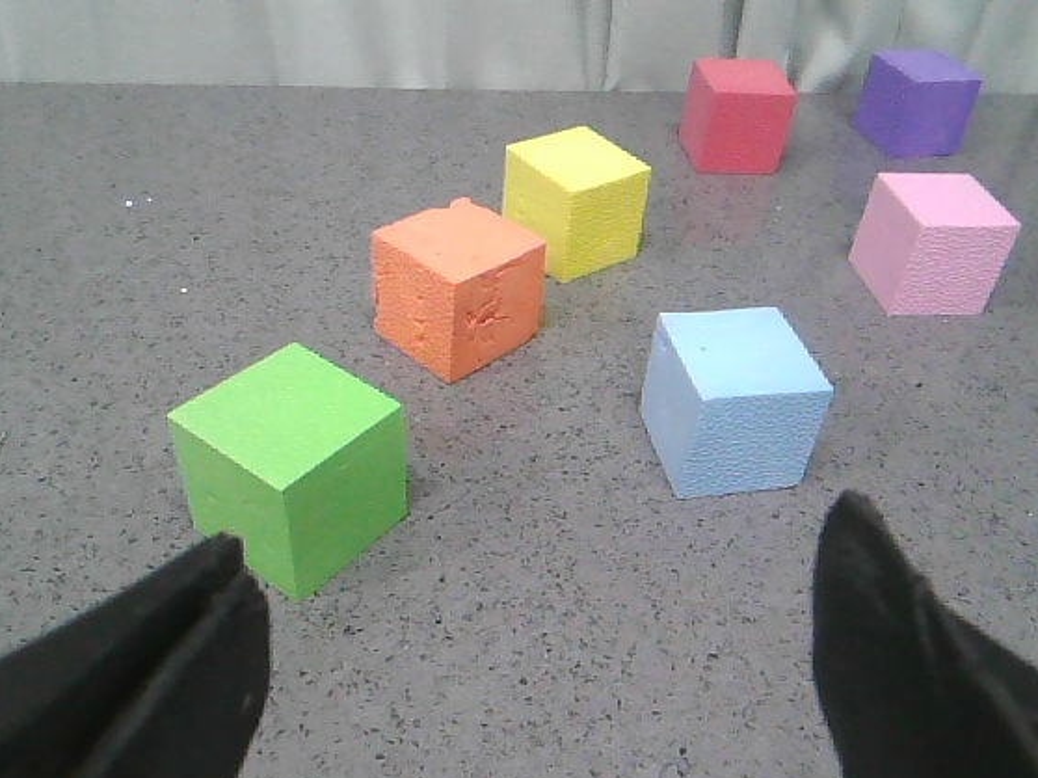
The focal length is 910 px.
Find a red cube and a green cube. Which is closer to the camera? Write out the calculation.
Red cube: at (741, 101), depth: about 62.3 cm
Green cube: at (291, 447), depth: about 32.5 cm
Depths: 32.5 < 62.3
Closer to the camera: green cube
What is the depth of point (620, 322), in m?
0.51
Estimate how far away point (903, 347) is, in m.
0.51
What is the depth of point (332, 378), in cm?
35.5
